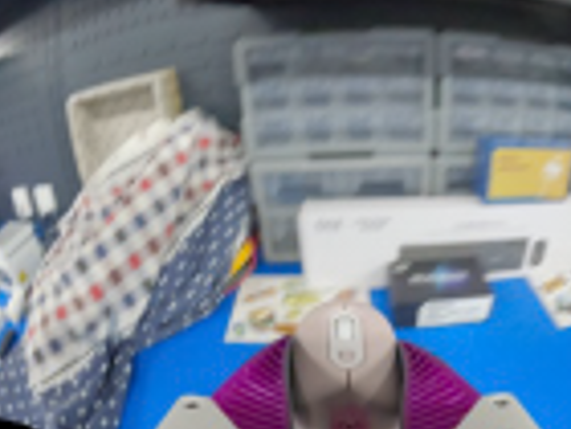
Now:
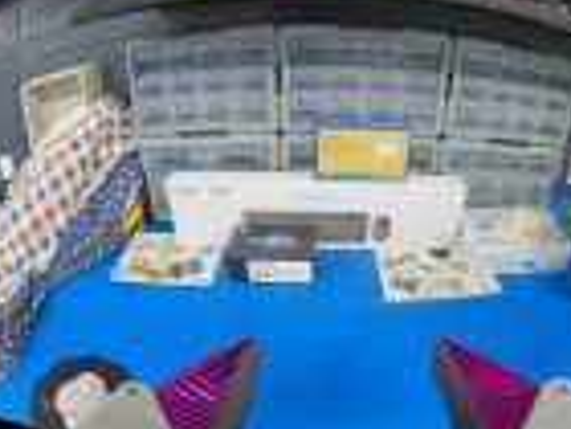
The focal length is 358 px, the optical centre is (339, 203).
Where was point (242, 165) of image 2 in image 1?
[389, 192]
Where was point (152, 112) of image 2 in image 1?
[272, 128]
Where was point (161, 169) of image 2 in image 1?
[279, 199]
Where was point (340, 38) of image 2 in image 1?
[501, 49]
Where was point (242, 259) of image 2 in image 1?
[417, 302]
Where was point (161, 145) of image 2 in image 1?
[282, 169]
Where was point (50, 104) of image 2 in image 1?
[106, 122]
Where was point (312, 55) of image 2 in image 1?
[473, 65]
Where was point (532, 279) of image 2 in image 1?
out of view
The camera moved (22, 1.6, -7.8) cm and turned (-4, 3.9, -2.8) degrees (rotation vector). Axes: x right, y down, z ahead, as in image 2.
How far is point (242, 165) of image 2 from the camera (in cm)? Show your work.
Same point in image 1: (389, 192)
Lens distortion: small
With the camera's turn undone = (389, 192) rotated by (4, -3.9, 2.8) degrees = (366, 169)
Parallax in x = 366 - 242 = 124 px
Pixels from centre = 366 - 339 = 27 px
Depth = (focal length * move right - pixels from centre * move ahead) / parallax = (358 * 22 - 27 * (-7.8)) / 124 = (7876 - (-210.6)) / 124 = 8086.6 / 124 = 65.2 cm
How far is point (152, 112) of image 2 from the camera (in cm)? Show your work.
Same point in image 1: (272, 128)
Lens distortion: too large to triangulate
Estimated depth ~ 59.4 cm
